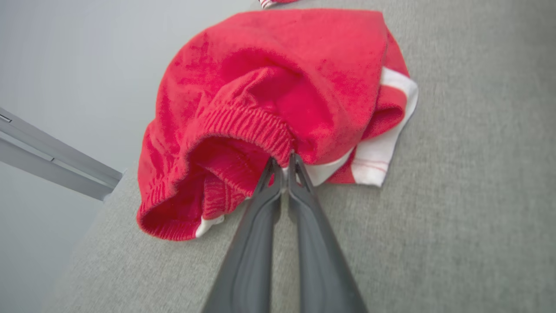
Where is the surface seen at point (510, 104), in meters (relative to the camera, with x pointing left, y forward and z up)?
(-0.147, 0.126, 0.027)

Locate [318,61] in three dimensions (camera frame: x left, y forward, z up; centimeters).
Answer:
(-2.2, 11.2, 4.6)

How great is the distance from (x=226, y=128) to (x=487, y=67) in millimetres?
188

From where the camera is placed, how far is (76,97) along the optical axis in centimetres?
45.0

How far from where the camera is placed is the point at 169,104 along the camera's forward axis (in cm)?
13.2

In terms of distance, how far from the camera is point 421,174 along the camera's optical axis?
12.1cm

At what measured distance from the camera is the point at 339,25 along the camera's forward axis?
131 millimetres

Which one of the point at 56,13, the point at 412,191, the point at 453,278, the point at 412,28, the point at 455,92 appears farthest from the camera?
the point at 56,13

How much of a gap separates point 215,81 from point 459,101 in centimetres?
16.0

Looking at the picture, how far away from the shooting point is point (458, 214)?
4.13 inches

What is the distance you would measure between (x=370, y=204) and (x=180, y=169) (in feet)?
0.358

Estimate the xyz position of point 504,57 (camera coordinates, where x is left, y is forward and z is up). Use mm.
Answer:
(-166, 146, 67)

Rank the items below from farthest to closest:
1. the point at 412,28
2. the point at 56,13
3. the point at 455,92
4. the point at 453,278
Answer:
the point at 56,13
the point at 412,28
the point at 455,92
the point at 453,278

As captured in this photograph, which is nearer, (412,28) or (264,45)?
(264,45)

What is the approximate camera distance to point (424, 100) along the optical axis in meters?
0.147

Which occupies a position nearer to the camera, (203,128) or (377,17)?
(203,128)

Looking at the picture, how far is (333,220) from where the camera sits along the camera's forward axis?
12.5cm

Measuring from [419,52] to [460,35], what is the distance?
0.036 m

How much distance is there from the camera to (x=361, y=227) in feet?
0.385

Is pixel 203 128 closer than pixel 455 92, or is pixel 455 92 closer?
pixel 203 128

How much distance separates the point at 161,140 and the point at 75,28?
1.777 ft

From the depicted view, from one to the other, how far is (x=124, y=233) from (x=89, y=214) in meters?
0.431

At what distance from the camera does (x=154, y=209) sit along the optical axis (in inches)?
5.46
